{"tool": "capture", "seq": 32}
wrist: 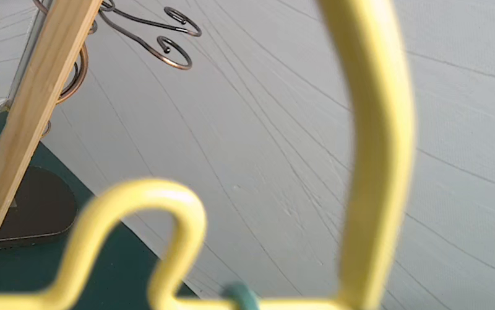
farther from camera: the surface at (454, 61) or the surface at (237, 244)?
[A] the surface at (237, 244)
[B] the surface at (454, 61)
[A]
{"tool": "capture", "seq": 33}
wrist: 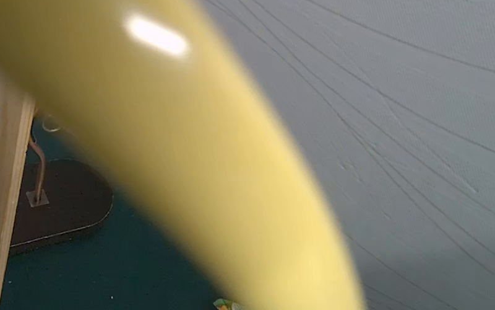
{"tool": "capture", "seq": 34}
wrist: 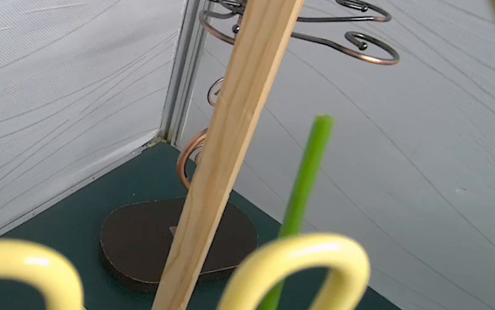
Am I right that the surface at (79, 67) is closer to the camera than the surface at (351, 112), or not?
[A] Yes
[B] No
[A]
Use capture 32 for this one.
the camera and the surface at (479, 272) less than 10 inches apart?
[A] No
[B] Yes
[A]
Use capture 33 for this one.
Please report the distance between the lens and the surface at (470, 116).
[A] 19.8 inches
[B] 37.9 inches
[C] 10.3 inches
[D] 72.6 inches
[A]
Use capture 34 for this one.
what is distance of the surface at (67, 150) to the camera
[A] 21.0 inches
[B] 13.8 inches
[A]
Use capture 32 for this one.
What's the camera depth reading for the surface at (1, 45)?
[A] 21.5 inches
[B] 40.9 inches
[A]
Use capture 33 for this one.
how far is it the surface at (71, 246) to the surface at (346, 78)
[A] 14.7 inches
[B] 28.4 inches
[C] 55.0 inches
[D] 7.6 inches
[A]
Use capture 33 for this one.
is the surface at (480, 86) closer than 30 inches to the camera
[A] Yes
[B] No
[A]
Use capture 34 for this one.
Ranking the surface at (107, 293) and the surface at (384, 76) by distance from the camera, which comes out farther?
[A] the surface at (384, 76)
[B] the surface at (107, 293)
[A]
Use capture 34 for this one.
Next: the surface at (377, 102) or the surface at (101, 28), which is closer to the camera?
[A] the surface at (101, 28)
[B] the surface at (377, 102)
[A]
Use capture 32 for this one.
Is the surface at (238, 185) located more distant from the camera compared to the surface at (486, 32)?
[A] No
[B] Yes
[B]
